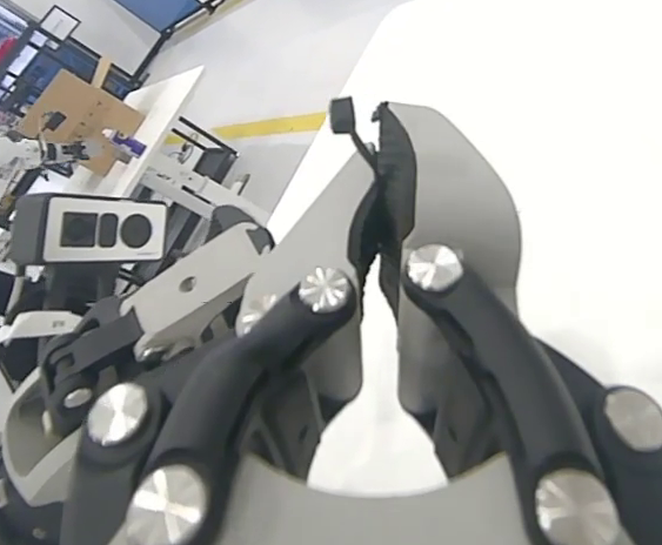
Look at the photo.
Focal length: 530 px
which one is more distant the spot at <54, 298> or the spot at <315, 360>
Answer in a sentence.

Comparing the spot at <315, 360> and the spot at <54, 298>, the more distant object is the spot at <54, 298>.

which one is more distant the spot at <329, 82> or the spot at <233, 45>
Answer in a sentence.

Comparing the spot at <233, 45> and the spot at <329, 82>, the more distant object is the spot at <233, 45>.

Please report the distance between the lens and the spot at <379, 510>. In cm, please. Answer in a sentence.

In camera coordinates, the spot at <379, 510> has a depth of 7.0 cm.

Between the spot at <379, 510> and the spot at <199, 482>, what's the distance? In cm, please. Answer in a sentence.

The straight-line distance between the spot at <379, 510> and the spot at <199, 482> is 2.1 cm.

Find out if the spot at <199, 482> is farther than 4.5 cm from the camera
Write 1 for yes and 0 for no.

1

